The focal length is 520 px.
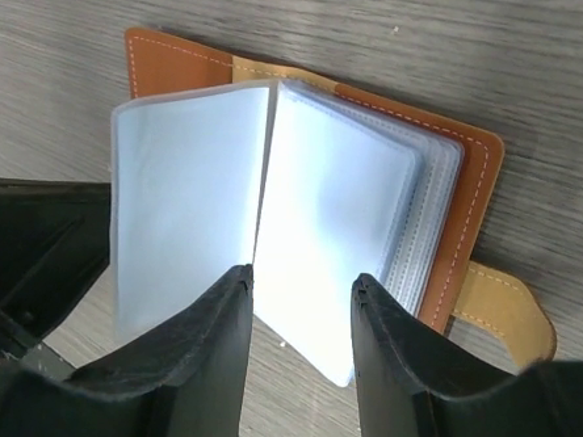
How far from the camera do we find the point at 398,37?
155 millimetres

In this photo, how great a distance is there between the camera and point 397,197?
6.03 inches

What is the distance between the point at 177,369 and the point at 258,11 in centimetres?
14.2

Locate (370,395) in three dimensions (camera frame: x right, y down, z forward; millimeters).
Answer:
(16, 34, 99)

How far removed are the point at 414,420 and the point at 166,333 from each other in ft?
0.170

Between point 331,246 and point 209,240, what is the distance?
45mm

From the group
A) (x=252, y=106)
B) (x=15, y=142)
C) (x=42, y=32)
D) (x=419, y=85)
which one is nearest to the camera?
(x=419, y=85)

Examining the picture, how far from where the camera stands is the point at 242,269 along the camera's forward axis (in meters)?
0.144

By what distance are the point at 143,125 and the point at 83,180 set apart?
0.493ft

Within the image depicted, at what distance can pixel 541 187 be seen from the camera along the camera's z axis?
0.471 feet

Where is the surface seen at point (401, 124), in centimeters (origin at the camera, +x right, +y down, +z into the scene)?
(3.3, -2.9, 15.4)

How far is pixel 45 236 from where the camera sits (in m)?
0.208

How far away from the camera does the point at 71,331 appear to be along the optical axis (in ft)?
1.180

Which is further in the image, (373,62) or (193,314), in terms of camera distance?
(373,62)

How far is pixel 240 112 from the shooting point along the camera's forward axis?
0.576ft

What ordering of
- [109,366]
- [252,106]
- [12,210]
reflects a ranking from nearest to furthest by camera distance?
1. [109,366]
2. [252,106]
3. [12,210]

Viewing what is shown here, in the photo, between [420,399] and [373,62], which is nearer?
[420,399]

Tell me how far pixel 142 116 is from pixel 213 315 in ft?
0.240

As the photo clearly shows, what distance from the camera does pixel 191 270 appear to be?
0.190 meters

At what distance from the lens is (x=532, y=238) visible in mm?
150

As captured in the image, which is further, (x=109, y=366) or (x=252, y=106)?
(x=252, y=106)

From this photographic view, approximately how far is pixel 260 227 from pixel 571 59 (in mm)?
115

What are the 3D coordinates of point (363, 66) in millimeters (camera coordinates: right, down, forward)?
(23, -49, 165)
